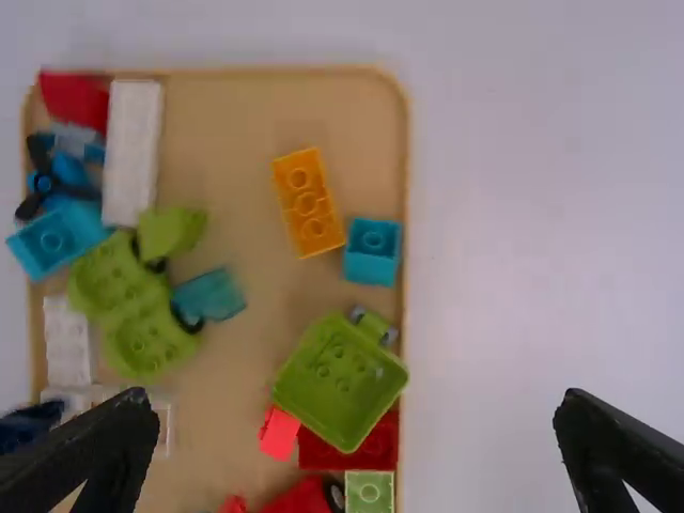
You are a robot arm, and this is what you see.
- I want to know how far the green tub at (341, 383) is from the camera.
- Around 0.258 meters.
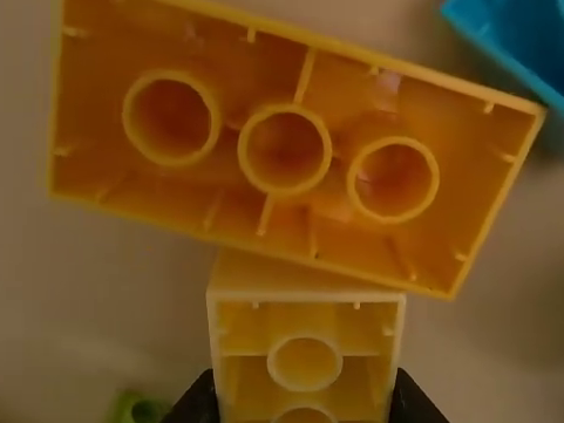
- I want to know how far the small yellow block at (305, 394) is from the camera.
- Around 0.082 meters.
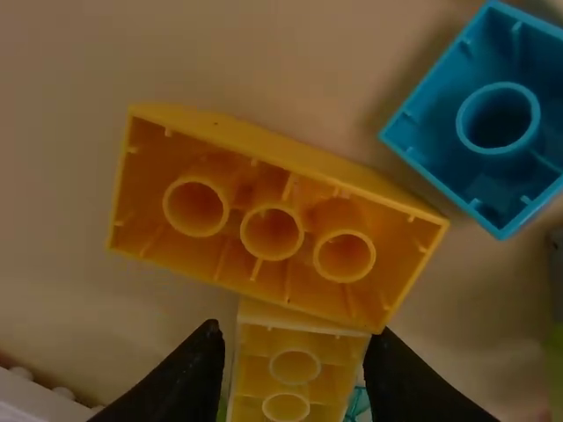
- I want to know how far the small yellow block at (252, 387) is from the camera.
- Around 0.089 meters.
